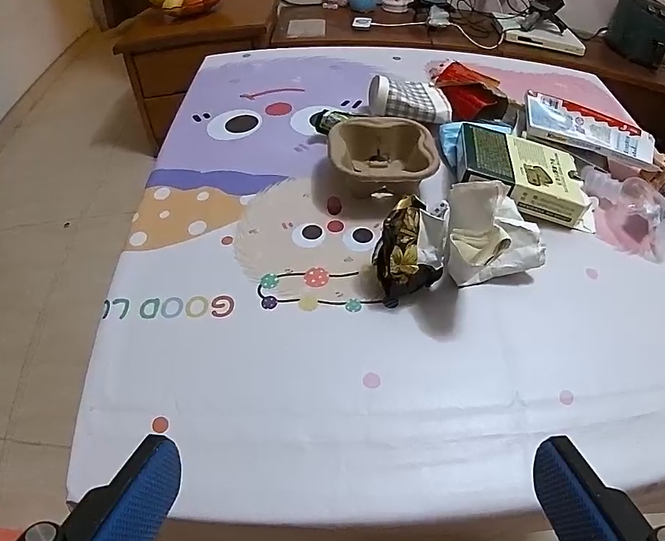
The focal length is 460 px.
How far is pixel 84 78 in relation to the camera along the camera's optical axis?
2138mm

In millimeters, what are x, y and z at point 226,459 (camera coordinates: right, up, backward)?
(-72, -124, -282)

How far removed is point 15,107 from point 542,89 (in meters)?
2.435

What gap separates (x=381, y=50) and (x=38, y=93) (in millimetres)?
2325

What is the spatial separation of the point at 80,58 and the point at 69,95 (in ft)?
1.841

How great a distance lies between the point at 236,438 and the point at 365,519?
10.2 centimetres

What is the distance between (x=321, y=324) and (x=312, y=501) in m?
0.134

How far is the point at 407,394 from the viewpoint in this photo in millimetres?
309

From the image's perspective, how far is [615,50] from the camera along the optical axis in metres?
1.517

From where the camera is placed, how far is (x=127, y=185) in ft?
4.871

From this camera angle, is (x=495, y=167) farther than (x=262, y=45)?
No

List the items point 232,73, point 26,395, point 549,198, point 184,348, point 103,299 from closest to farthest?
point 184,348 → point 549,198 → point 232,73 → point 26,395 → point 103,299

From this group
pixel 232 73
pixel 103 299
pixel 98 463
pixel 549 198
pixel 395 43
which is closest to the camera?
pixel 98 463

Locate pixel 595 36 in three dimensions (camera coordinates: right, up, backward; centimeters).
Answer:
(114.2, 107.8, -160.2)

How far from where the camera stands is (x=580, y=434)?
0.283 metres

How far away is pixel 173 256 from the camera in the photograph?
1.292 ft

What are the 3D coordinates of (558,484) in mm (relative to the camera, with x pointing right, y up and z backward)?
(54, -50, -90)

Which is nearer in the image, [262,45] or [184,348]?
[184,348]

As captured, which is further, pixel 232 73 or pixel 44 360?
pixel 44 360

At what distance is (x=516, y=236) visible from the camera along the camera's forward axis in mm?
356

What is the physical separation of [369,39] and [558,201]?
3.970 ft

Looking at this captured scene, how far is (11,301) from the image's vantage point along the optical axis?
1.185 m

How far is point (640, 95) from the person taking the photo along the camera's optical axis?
1.430 metres
